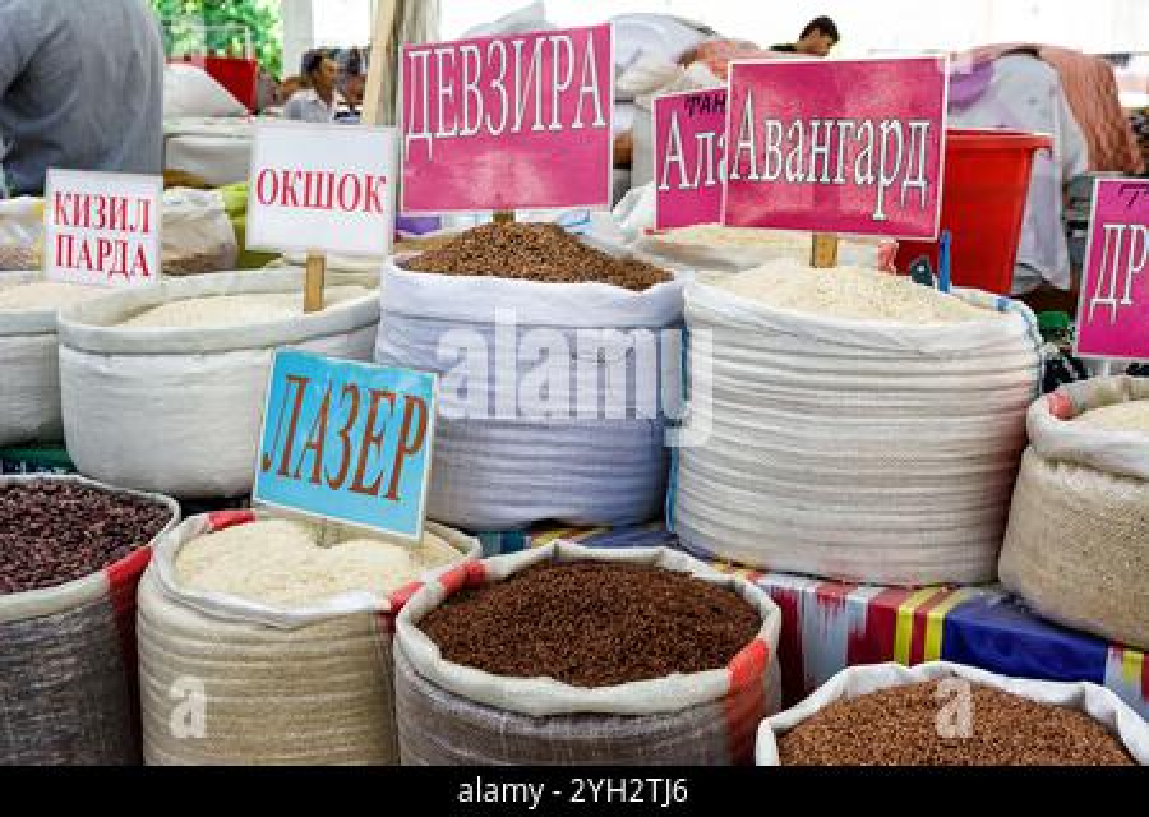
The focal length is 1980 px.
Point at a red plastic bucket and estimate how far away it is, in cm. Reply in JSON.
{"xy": [981, 205], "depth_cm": 327.6}
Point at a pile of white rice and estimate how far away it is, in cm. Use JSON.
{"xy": [302, 562], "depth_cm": 256.0}
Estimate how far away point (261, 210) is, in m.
3.023
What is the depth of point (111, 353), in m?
2.858
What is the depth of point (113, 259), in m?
3.371
